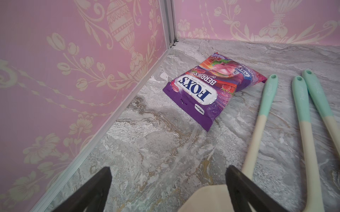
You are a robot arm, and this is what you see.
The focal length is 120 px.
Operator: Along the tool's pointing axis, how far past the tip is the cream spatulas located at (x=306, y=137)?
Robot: 6.9 cm.
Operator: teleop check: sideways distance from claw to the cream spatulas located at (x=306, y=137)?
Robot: 19.8 cm right.
